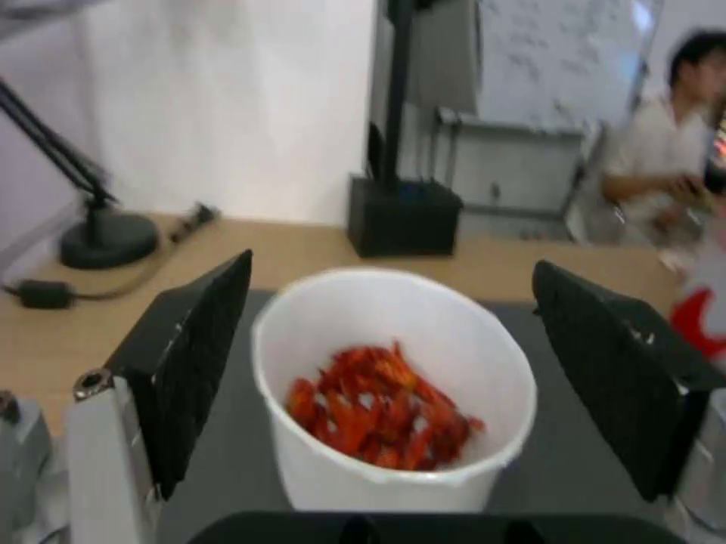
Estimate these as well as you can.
### what depth is the surface at x=591, y=180 at
Use centimeters. Digits only.
210

### How far is it from the surface at x=448, y=409 over to the surface at x=448, y=216? Use centimeters. Digits only.
40

### So is the surface at x=44, y=55 further from the camera than 30 cm, would you say? (yes/no)
yes

### Say how far the surface at x=517, y=505 is from the surface at x=44, y=55. Use centimeters. Digits only.
86

### What's the straight distance from the surface at x=121, y=377 over to the surface at x=591, y=180? Use centimeters. Digits only.
248

### Distance of the surface at x=448, y=409 from the lens? Use centimeters. Digits only.
35

### In this picture, how far from the camera is the surface at x=517, y=505? Use centimeters. Digits only.
32

### Camera-to-surface at x=121, y=377 range? Use centimeters. Digits only.
8

